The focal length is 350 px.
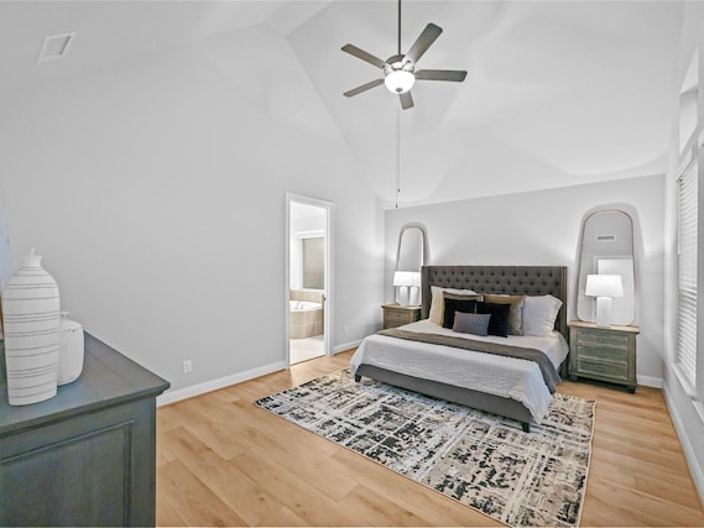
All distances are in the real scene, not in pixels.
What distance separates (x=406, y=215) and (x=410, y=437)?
3.68m

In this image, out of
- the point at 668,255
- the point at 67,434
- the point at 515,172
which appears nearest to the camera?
the point at 67,434

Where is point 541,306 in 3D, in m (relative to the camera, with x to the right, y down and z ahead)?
(2.16, 0.48, 3.91)

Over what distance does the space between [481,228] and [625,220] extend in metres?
1.59

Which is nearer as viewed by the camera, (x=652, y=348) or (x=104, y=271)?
(x=104, y=271)

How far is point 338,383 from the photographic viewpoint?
12.3 ft

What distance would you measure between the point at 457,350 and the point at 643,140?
2807 mm

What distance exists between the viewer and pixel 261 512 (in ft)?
6.18

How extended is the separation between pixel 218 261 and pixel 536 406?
3143mm

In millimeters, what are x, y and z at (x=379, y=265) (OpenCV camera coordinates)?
(463, 21, 5843)

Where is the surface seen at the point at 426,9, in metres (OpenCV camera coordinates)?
(0.65, -2.22, 3.01)

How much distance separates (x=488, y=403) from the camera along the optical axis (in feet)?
9.38

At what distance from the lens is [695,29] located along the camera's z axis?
2.21m

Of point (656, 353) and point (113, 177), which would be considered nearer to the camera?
point (113, 177)

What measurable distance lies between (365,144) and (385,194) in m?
0.96

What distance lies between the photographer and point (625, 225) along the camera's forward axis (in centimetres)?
382

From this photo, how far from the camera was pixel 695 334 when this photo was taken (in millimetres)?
2167

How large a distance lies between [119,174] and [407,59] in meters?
2.47

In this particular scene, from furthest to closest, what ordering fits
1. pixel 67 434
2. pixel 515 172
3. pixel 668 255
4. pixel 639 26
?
pixel 515 172, pixel 668 255, pixel 639 26, pixel 67 434

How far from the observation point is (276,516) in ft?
6.09

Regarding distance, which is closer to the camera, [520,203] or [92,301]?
[92,301]

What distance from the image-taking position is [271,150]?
405 cm

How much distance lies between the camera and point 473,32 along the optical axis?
3.03 meters
